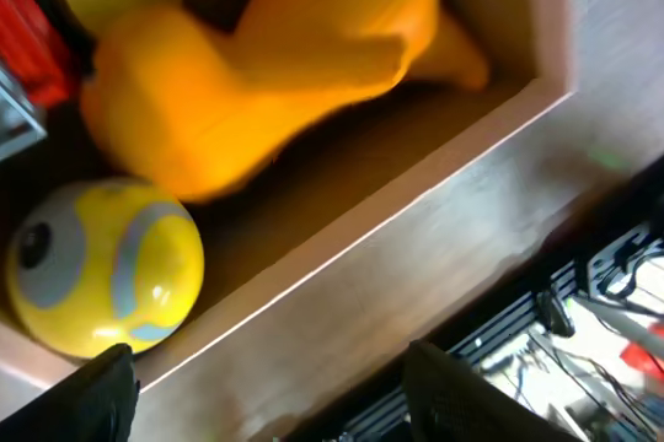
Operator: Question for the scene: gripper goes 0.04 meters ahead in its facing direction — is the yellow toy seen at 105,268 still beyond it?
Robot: No.
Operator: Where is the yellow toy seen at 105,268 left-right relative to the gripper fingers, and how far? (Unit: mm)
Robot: Left 44 millimeters.
